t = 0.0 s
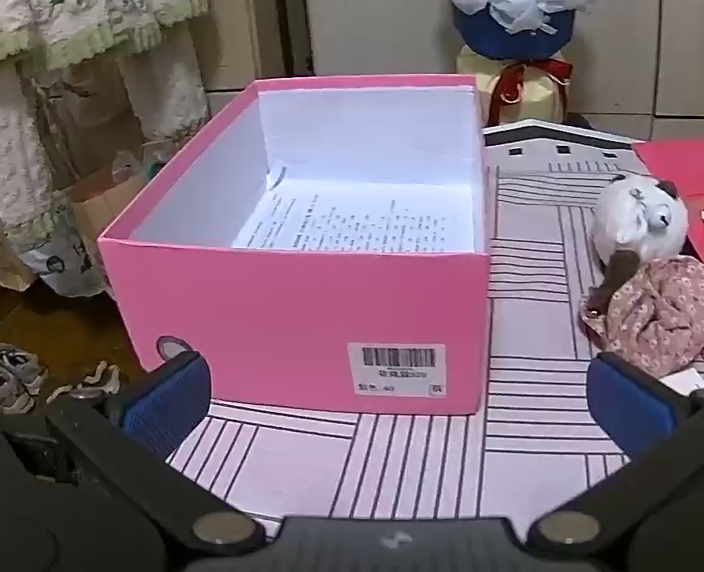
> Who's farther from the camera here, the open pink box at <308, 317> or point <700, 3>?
point <700, 3>
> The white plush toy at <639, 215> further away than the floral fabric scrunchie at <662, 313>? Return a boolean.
true
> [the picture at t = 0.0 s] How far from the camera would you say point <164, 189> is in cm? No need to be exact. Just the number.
37
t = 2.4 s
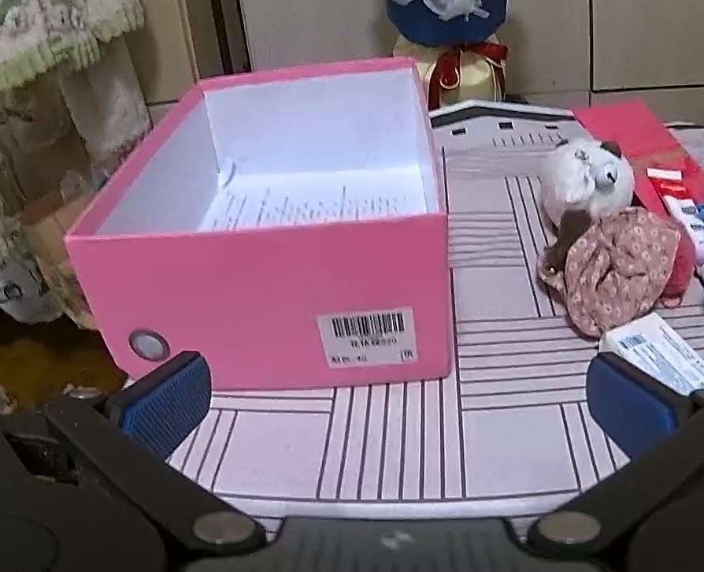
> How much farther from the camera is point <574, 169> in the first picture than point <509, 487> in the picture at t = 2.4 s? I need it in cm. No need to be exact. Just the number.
30
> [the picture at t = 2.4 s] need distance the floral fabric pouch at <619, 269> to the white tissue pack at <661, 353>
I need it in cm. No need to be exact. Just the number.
6
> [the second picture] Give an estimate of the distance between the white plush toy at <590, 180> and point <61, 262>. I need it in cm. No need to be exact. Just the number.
107
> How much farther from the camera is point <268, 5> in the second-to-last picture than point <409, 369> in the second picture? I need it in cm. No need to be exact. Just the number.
92
